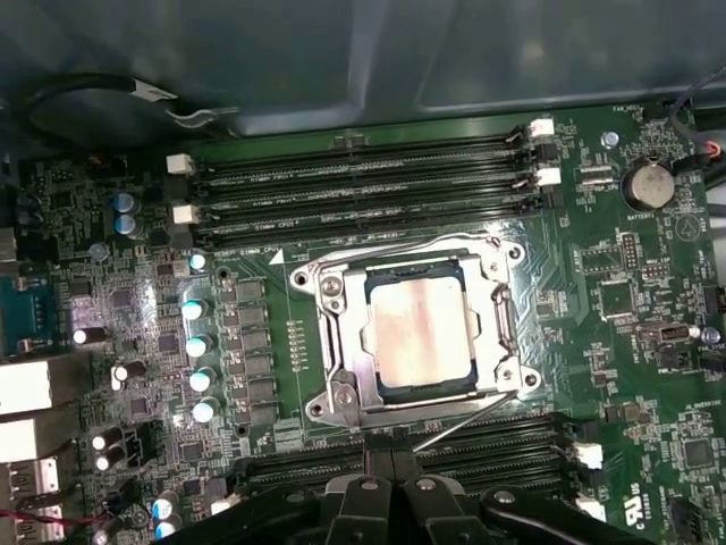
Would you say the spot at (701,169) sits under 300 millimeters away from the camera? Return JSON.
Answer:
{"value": true}
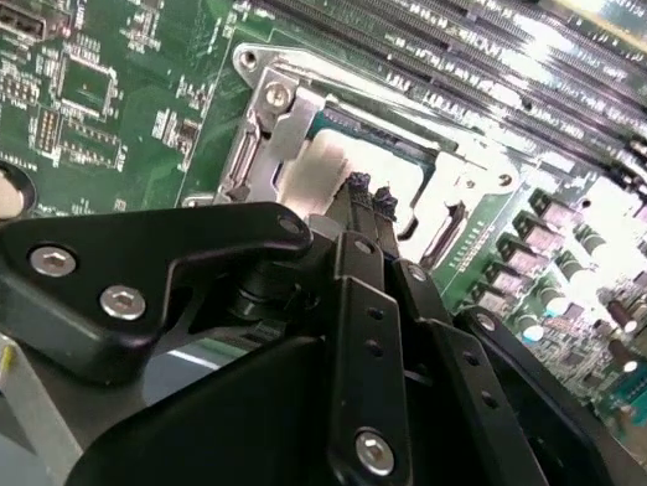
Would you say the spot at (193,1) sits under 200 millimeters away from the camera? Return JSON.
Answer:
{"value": true}
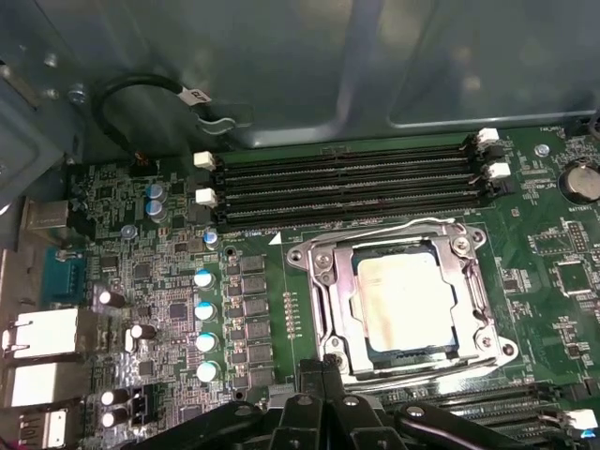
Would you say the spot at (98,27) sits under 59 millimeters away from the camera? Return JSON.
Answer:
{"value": false}
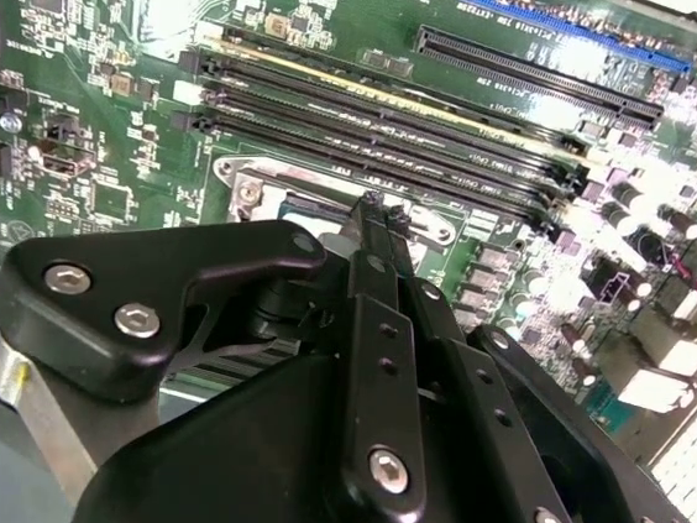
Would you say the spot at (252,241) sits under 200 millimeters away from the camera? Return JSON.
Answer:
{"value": true}
